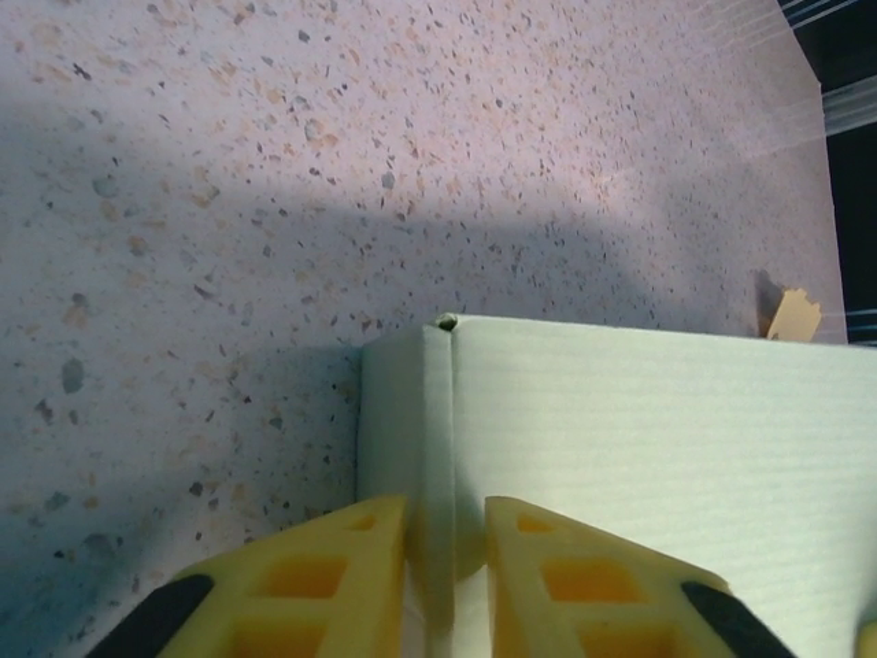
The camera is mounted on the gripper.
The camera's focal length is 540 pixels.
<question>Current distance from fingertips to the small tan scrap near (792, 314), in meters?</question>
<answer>0.369</answer>
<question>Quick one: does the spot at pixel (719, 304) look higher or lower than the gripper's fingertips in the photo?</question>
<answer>higher</answer>
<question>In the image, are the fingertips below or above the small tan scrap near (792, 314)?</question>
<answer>below</answer>
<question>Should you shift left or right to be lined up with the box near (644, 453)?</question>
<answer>right</answer>
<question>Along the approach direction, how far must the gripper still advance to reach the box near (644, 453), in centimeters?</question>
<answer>2.4</answer>
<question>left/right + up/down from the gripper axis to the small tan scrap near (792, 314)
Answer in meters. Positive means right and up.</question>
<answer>0.239, -0.085</answer>
